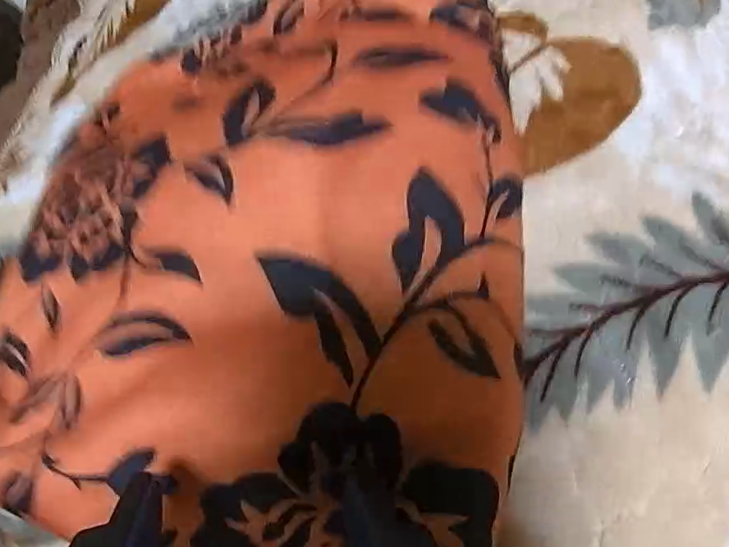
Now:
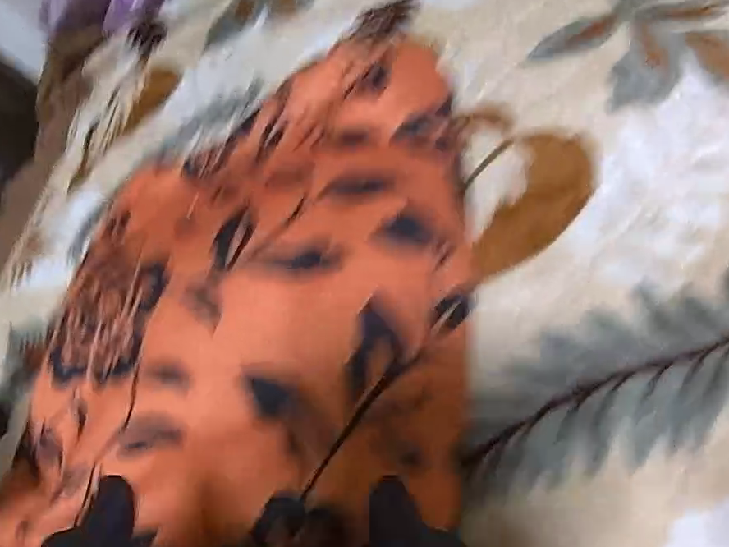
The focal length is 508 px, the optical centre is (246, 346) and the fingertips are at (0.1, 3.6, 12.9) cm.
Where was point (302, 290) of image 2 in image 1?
[334, 161]
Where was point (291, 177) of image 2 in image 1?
[313, 51]
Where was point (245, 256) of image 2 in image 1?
[261, 129]
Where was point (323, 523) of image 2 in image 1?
[373, 439]
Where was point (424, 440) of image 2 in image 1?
[484, 337]
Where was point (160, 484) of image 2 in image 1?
[157, 395]
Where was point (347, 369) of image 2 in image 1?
[394, 250]
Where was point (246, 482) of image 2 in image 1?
[271, 389]
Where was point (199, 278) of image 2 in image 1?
[204, 154]
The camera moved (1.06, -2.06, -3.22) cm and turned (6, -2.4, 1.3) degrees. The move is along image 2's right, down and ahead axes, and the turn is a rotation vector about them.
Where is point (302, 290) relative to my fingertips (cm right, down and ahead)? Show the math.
In image 1: (334, 161)
Lens distortion: too large to triangulate
Depth by eye ≈ 16.6 cm
Right of the camera = (x − centre x) × depth ÷ focal length = (302 − 246) × 16.6 ÷ 508 = 1.8 cm
Down from the camera = (y − centre y) × depth ÷ focal length = (290 − 346) × 16.6 ÷ 508 = -1.8 cm
Offset = (right, down, depth) − fingertips = (1.8, -1.8, 16.6) − (0.1, 3.6, 12.9) = (1.7, -5.4, 3.7) cm
Would closing now pinch that exact spot? no
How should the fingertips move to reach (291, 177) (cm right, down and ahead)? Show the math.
In image 1: (313, 51)
Lens distortion: too large to triangulate
Depth by eye ≈ 20.1 cm
Right of the camera ≈ 1.8 cm
Down from the camera ≈ -7.0 cm
Offset = (right, down, depth) − fingertips = (1.8, -7.0, 20.1) − (0.1, 3.6, 12.9) = (1.7, -10.6, 7.2) cm
Would closing now pinch that exact spot? no
